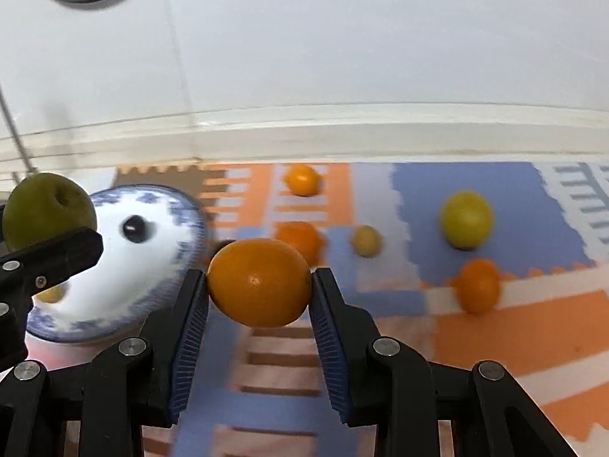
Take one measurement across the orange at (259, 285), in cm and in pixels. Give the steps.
Physical span ≈ 3.0 cm
Opposite edges: (259, 238), (259, 328)
Span in pixels = 328 - 238 = 90 px
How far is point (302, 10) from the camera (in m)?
0.35
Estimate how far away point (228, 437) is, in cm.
17.8
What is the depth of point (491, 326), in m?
0.21
